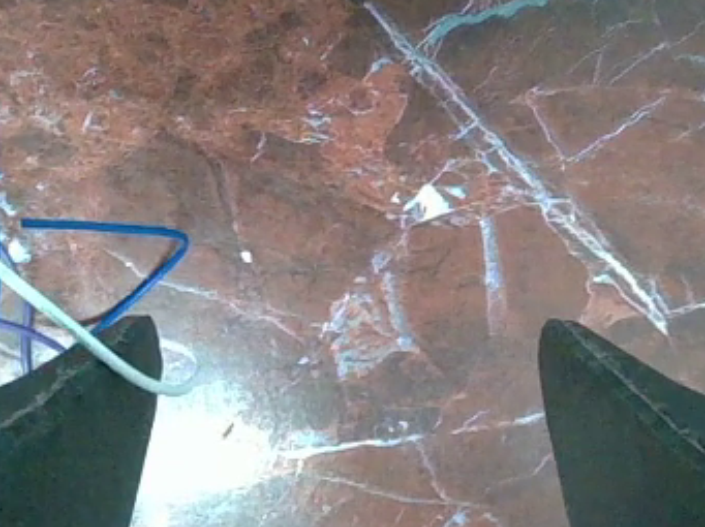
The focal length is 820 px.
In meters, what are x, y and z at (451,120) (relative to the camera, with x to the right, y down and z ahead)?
(0.026, -0.038, 0.215)

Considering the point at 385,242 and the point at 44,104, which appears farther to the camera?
the point at 385,242

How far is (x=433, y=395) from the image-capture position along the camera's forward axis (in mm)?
242

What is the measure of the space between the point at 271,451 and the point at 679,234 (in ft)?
0.449

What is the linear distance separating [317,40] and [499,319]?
0.316 ft

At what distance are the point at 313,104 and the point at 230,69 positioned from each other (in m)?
0.023

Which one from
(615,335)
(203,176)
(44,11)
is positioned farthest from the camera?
(615,335)

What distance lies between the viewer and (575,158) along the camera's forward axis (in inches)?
8.93

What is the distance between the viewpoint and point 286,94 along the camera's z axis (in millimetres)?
203

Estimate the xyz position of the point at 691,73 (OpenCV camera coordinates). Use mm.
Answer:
(96, -54, 226)

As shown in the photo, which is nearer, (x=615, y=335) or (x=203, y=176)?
(x=203, y=176)

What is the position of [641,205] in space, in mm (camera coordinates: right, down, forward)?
(85, -17, 237)

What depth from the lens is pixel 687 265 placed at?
0.810 ft

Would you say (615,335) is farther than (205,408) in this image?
Yes

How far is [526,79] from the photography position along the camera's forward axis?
216mm

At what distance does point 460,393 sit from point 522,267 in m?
0.042

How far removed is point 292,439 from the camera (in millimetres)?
236

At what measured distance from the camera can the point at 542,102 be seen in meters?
0.219

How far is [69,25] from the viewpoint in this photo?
0.187 metres

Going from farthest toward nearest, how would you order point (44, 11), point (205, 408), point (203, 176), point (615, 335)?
1. point (615, 335)
2. point (205, 408)
3. point (203, 176)
4. point (44, 11)

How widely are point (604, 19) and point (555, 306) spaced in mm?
83

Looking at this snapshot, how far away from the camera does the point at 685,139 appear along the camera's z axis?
0.232m

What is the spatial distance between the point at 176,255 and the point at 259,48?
57mm
